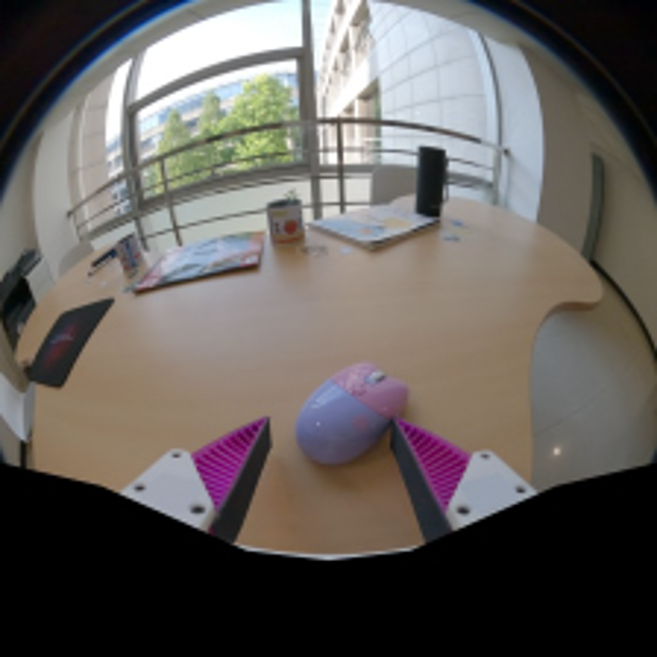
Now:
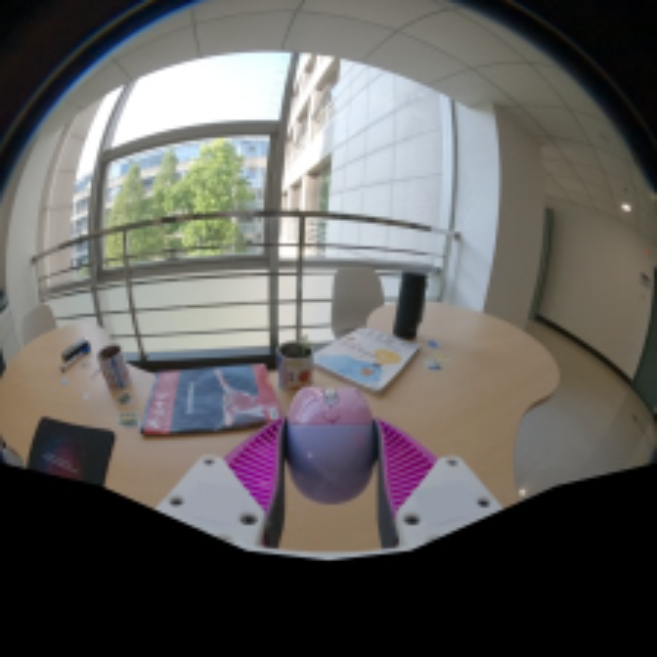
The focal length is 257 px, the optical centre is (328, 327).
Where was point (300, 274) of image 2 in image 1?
[341, 177]
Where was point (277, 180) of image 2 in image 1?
[309, 95]
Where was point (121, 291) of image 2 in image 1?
[164, 213]
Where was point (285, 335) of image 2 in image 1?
hidden
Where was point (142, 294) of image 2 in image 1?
[184, 211]
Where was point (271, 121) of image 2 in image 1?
[295, 48]
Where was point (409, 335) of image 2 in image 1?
[430, 213]
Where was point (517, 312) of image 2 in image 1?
[571, 242]
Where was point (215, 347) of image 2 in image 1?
hidden
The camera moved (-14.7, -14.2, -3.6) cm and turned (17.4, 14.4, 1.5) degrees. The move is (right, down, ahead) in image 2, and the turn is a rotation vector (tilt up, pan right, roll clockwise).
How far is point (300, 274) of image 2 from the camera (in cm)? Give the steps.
Same point in image 1: (341, 177)
Lens distortion: too large to triangulate
Depth by eye ≈ 178.9 cm
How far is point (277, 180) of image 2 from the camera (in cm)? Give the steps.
Same point in image 1: (309, 95)
Lens distortion: too large to triangulate
Depth by eye ≈ 153.5 cm
